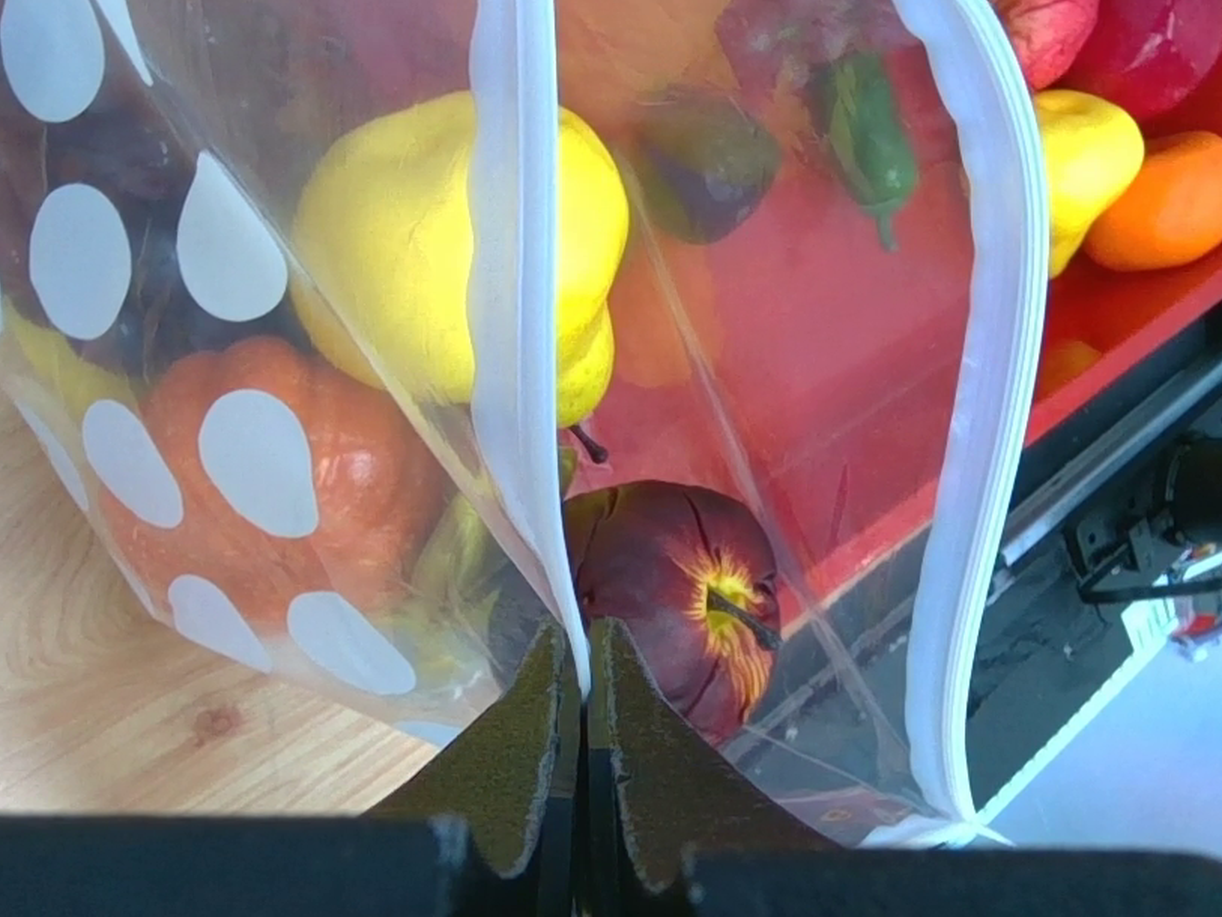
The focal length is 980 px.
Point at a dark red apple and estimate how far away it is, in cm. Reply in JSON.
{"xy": [1155, 44], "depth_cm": 42.7}
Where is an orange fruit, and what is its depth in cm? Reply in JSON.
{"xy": [1168, 220], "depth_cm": 44.5}
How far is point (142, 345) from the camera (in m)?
0.182
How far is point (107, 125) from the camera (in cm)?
17.3
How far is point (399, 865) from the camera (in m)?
0.033
